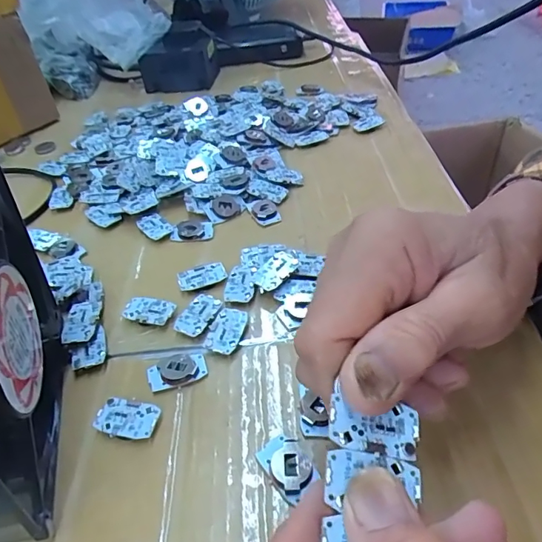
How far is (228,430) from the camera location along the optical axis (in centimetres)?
21.9

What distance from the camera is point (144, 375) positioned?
0.245 metres

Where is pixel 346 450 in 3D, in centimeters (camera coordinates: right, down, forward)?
(2.3, 5.6, 14.5)

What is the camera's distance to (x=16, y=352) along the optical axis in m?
0.186

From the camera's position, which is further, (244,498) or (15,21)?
(15,21)

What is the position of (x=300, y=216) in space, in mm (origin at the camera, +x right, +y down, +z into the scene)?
(21, -39, 335)

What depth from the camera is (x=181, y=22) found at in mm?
528

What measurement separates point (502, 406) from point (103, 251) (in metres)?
0.259

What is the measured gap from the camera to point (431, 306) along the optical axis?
161 mm

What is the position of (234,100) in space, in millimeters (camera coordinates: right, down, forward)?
(-38, -175, 480)

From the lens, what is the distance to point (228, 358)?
0.248m

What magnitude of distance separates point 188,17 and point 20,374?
0.491m

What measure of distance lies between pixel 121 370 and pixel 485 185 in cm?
69.9

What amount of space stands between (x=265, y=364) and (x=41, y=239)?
195 millimetres

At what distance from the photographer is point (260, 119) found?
0.423 m

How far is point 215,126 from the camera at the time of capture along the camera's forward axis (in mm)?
413

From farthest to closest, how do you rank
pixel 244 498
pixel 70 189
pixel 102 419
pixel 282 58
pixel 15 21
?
pixel 282 58
pixel 15 21
pixel 70 189
pixel 102 419
pixel 244 498

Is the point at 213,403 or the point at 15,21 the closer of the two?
the point at 213,403

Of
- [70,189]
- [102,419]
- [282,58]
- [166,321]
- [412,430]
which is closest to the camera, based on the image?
[412,430]

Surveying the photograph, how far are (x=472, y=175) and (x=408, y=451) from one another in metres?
0.703

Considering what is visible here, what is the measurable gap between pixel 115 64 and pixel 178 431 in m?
0.454

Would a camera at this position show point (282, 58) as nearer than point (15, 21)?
No

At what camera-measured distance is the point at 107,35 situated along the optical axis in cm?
51.9
